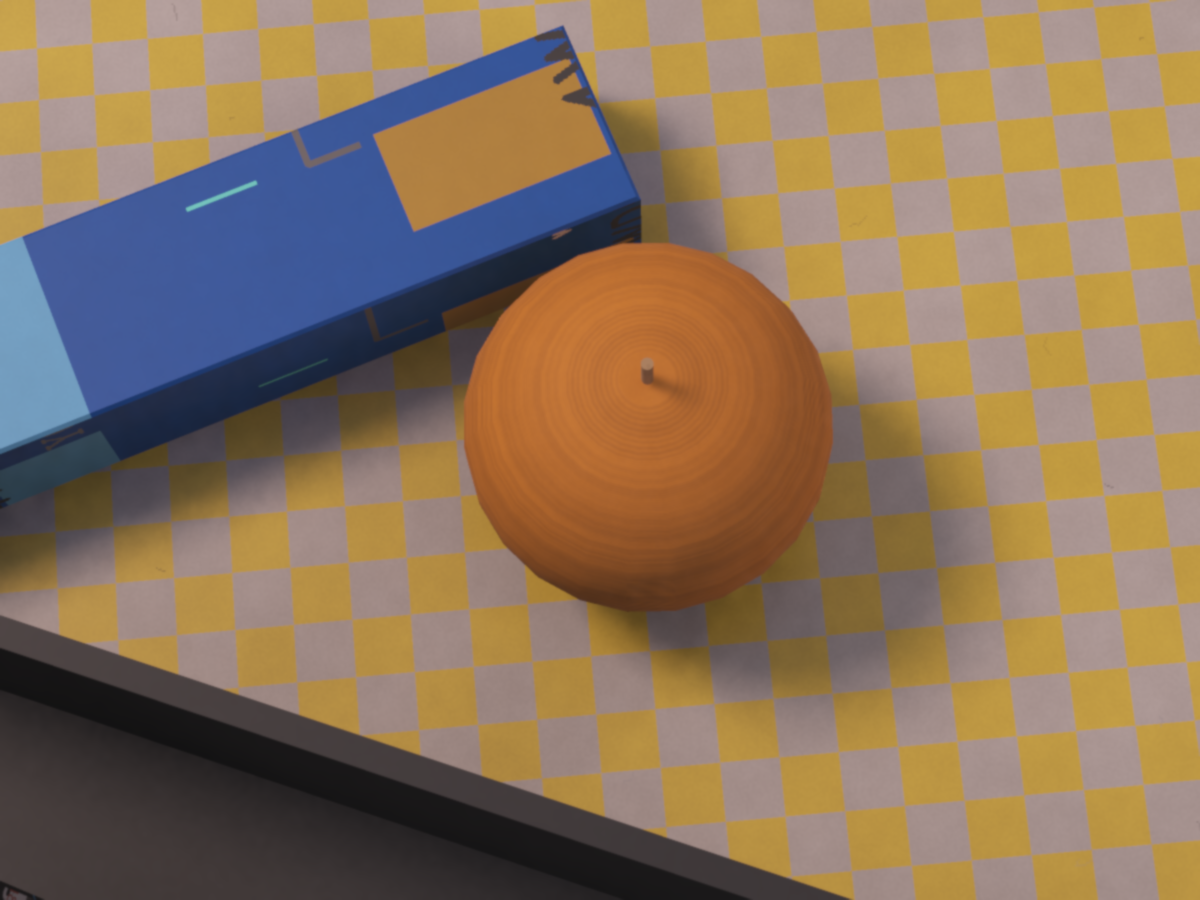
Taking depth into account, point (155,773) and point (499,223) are 14.0 cm apart.
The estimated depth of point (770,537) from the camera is 60.4 cm.
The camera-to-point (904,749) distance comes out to 64.1 cm.
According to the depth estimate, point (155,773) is 64.0 cm from the camera.
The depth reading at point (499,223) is 63.6 cm.
